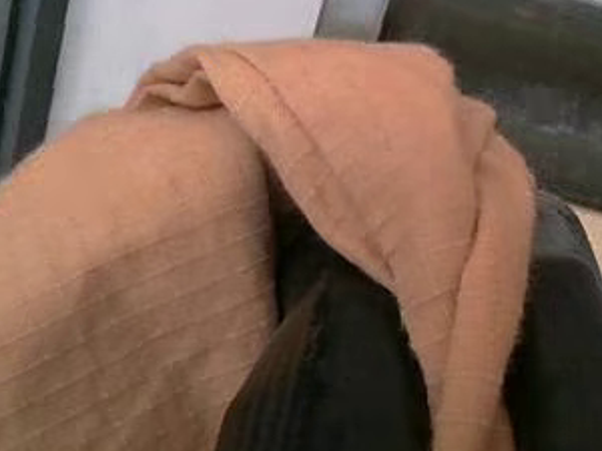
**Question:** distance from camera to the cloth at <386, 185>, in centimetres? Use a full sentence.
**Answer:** The distance between the lens and the cloth at <386, 185> is 7.0 centimetres.

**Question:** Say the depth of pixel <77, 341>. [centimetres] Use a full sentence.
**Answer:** Seen from the camera, pixel <77, 341> lies at a depth of 8.0 centimetres.

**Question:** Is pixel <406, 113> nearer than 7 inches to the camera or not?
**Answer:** yes

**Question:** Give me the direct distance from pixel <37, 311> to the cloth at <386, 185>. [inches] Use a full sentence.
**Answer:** Measured in 3D, the distance from pixel <37, 311> to the cloth at <386, 185> is 1.4 inches.

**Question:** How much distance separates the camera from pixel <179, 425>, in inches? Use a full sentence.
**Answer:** The range from the camera to pixel <179, 425> is 3.2 inches.

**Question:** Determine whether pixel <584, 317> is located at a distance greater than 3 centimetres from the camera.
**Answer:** yes

